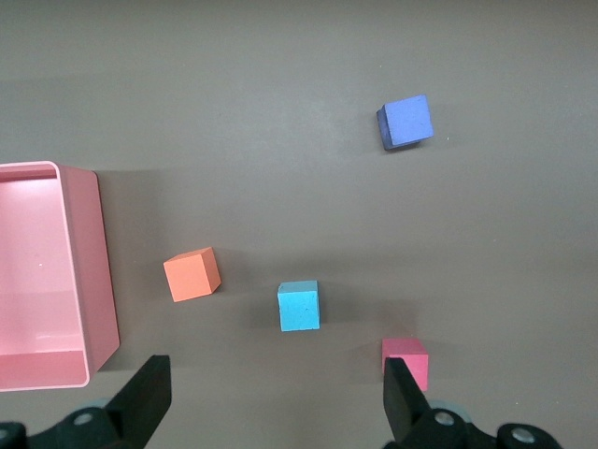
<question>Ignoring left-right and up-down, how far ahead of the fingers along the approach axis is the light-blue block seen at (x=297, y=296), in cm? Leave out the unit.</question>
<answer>35.9</answer>
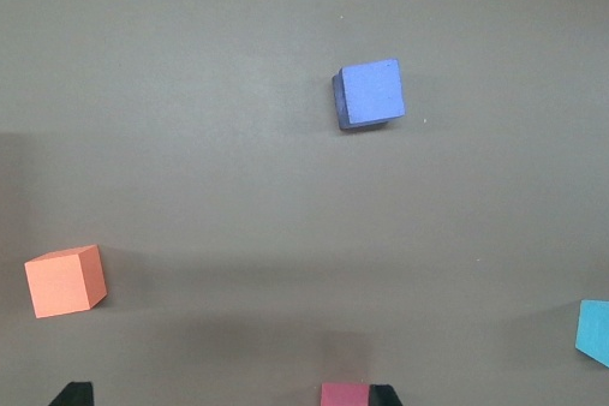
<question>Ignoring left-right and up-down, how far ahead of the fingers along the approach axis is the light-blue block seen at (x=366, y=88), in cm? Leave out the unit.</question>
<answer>32.8</answer>
